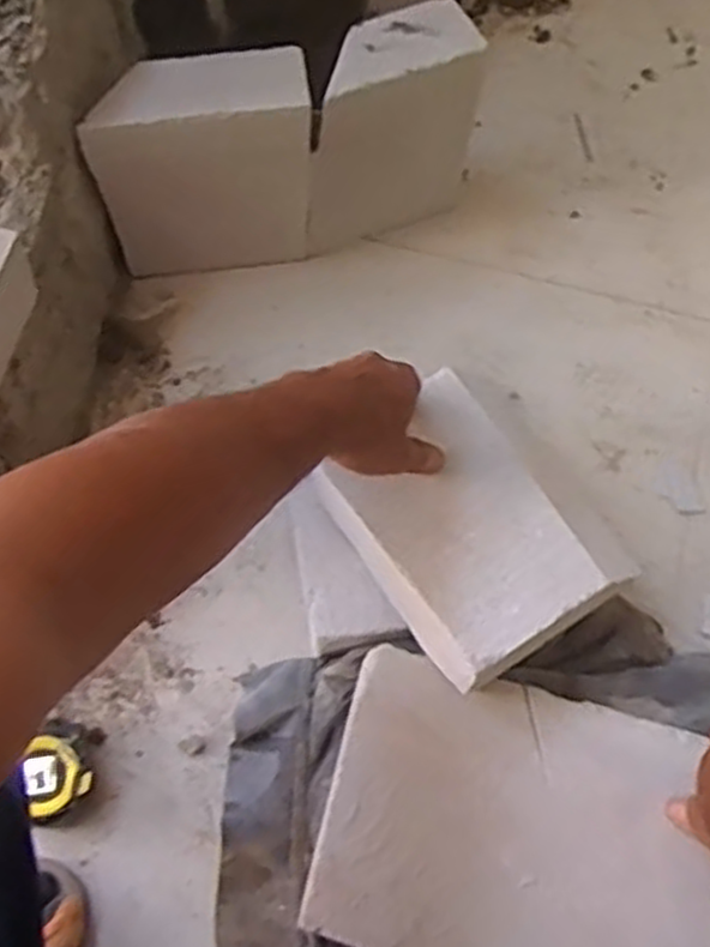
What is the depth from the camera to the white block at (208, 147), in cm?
84.6
